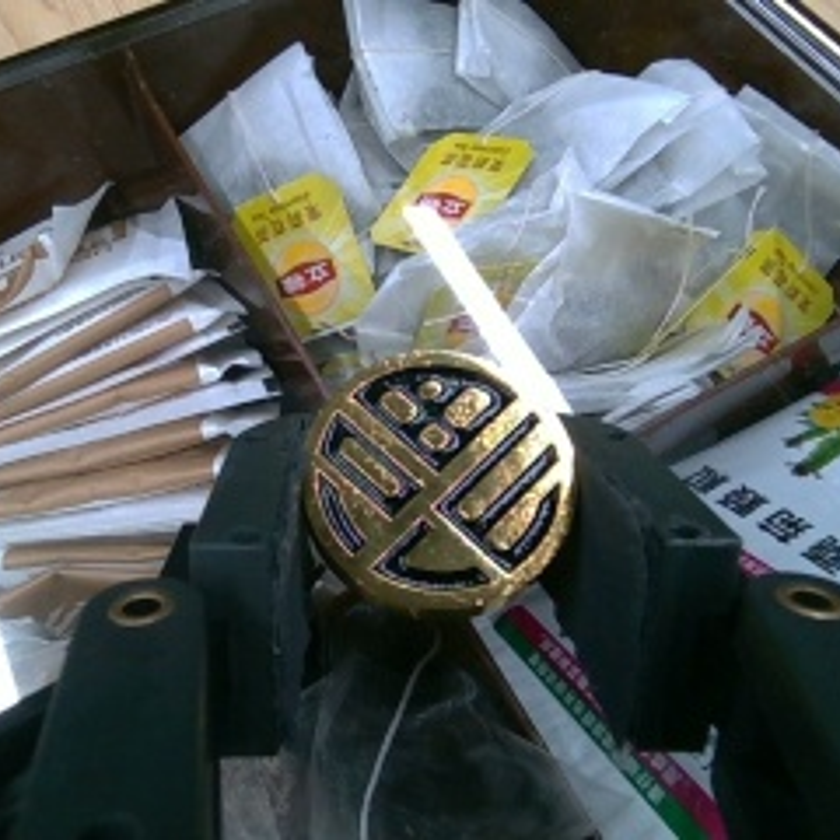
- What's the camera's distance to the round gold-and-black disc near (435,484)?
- Around 89 millimeters.
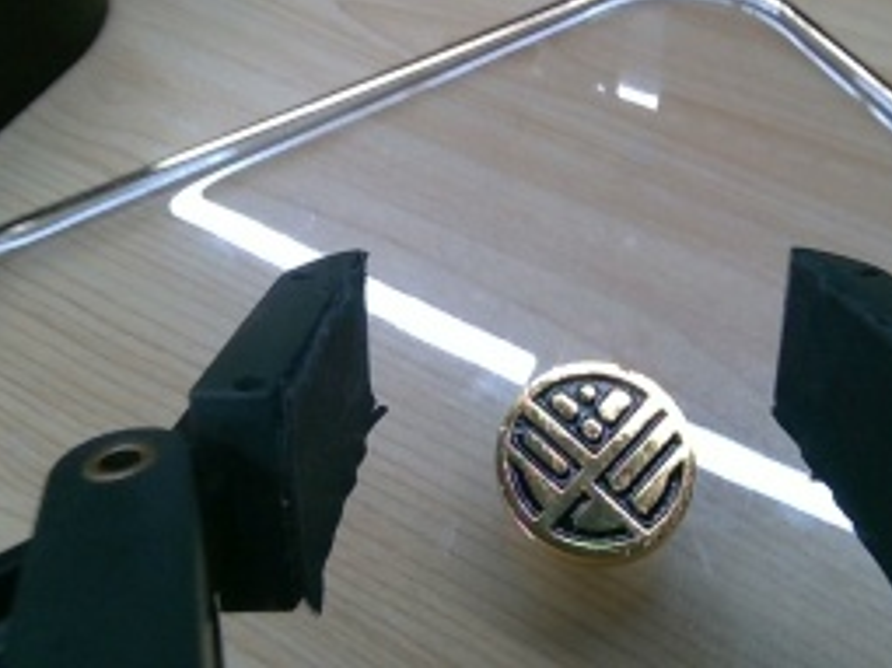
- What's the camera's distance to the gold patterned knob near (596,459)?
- Around 126 millimeters.
